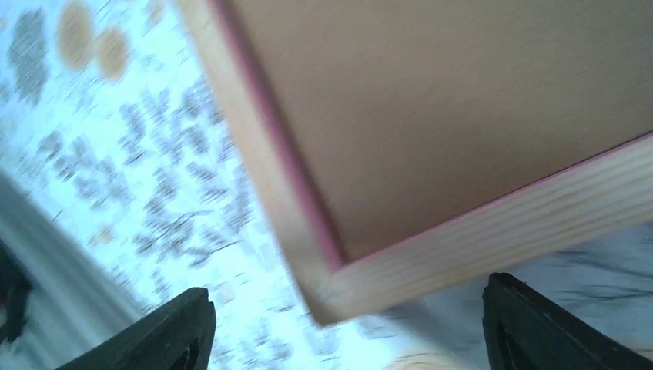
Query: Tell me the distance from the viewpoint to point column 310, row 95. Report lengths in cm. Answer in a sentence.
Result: The distance from the camera to point column 310, row 95 is 12 centimeters.
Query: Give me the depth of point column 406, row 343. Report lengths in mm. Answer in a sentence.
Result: From the lens, point column 406, row 343 is about 111 millimeters away.
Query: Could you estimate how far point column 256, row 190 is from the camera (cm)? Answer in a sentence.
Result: Seen from the camera, point column 256, row 190 lies at a depth of 13 centimeters.
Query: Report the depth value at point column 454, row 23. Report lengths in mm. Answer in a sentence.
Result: The range from the camera to point column 454, row 23 is 97 millimeters.
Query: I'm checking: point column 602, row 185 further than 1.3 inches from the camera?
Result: yes
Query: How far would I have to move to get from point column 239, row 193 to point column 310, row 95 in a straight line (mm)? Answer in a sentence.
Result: A string stretched from point column 239, row 193 to point column 310, row 95 would measure 52 millimeters.
